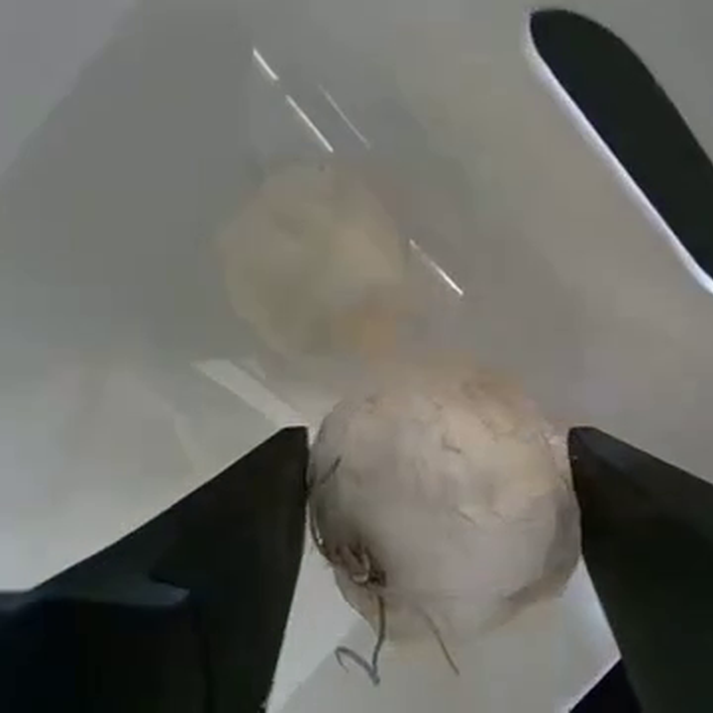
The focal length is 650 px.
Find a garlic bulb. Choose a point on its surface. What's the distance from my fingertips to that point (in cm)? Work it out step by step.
Where the fingertips would meet: at (457, 465), depth ≈ 10.9 cm
Garlic bulb: at (442, 502), depth ≈ 9.3 cm
Forward = object depth − fingertip depth = 9.3 − 10.9 = -1.6 cm
Right of the fingertips ≈ -0.4 cm
Down from the fingertips ≈ 0.3 cm
Total distance = √(forward² + right² + down²) = √((-1.6)² + (-0.4)² + 0.3²) = 1.7 cm
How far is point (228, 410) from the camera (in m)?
0.138
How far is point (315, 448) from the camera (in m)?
0.104
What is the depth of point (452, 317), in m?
0.148
